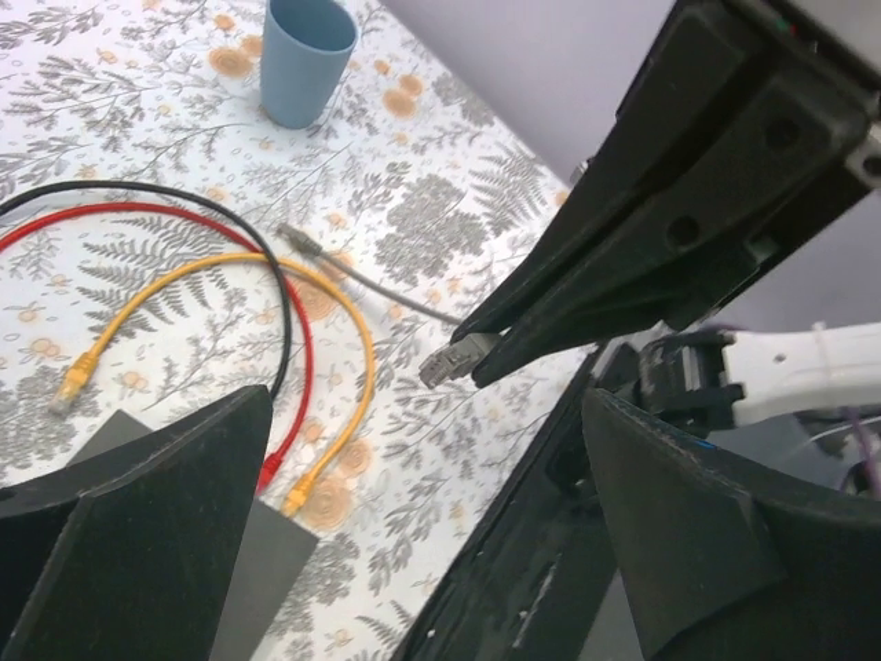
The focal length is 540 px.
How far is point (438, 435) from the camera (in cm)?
46.5
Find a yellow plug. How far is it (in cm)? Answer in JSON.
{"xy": [84, 368], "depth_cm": 36.2}
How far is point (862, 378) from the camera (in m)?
0.375
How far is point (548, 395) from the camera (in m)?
0.533
